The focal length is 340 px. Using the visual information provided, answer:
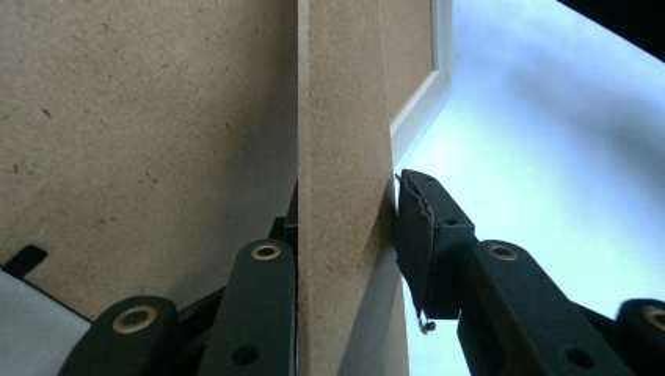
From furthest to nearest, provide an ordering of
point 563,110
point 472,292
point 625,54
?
point 625,54 > point 563,110 > point 472,292

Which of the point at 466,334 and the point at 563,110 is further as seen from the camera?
the point at 563,110

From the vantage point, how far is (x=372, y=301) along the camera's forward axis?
0.09 metres

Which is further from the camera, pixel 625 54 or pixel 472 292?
pixel 625 54

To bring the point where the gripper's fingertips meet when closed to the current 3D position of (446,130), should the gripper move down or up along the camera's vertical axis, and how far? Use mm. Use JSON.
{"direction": "up", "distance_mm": 41}

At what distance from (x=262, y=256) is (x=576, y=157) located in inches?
10.27

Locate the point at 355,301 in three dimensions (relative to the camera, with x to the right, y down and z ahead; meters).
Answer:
(0.005, 0.027, 0.081)

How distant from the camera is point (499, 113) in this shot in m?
0.25

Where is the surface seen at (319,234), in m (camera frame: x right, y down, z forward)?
(-0.003, 0.010, 0.075)

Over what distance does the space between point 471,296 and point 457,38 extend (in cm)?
27.2

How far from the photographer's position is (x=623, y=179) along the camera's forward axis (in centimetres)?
24.6

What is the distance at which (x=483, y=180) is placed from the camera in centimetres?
21.5

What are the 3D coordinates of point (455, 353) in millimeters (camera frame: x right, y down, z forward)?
(57, 77, 158)

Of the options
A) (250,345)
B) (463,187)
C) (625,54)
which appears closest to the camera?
(250,345)

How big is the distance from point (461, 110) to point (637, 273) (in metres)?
0.15

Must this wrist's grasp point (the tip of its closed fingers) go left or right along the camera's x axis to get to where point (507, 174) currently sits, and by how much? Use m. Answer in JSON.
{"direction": "right", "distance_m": 0.104}

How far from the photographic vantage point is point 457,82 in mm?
256

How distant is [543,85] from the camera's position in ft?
0.92

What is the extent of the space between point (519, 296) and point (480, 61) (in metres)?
0.27

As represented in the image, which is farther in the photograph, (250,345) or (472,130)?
(472,130)

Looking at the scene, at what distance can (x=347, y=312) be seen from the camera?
0.08 m

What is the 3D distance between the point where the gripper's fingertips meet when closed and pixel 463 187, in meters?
0.12

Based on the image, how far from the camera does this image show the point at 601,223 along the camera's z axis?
22.0 cm

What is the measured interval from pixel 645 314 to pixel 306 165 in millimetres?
67

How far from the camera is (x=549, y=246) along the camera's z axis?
201 mm

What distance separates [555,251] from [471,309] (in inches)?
6.60

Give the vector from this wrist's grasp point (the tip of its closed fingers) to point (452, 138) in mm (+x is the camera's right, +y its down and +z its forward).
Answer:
(70, -35, 115)
